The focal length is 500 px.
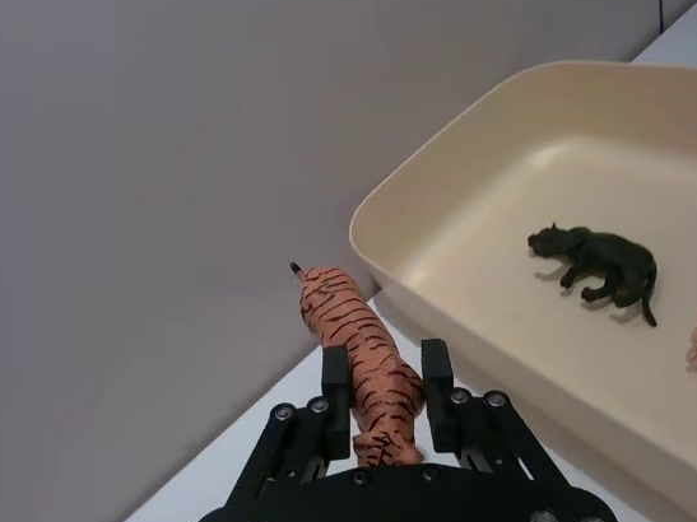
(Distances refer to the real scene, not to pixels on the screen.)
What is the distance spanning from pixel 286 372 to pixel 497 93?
11.42 inches

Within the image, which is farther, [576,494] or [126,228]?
[126,228]

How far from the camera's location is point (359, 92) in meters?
0.35

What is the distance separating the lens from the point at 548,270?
364 millimetres

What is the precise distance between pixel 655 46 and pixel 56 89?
22.24 inches

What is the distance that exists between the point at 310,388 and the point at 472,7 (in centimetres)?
31.9

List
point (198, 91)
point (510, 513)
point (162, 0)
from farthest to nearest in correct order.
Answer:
1. point (198, 91)
2. point (162, 0)
3. point (510, 513)

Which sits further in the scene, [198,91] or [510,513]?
[198,91]

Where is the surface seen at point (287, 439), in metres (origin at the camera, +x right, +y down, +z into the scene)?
(-0.018, 0.052, 0.146)

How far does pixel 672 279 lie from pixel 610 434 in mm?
150

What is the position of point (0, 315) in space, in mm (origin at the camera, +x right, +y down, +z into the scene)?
(-188, 29, 274)

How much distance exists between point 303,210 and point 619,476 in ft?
0.82

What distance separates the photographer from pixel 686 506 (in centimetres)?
22.0

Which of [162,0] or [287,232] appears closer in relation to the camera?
[162,0]

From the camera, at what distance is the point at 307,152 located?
1.136 ft

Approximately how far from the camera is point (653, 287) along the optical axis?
1.018 ft

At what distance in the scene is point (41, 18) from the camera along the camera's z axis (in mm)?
241

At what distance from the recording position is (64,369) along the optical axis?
303 mm

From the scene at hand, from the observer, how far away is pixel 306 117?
1.104 feet

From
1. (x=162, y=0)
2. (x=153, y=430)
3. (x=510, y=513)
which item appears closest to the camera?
(x=510, y=513)

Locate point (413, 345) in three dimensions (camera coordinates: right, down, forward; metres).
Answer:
(0.048, 0.063, 0.372)

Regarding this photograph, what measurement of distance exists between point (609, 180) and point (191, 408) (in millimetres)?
369

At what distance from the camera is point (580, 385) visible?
0.29 metres
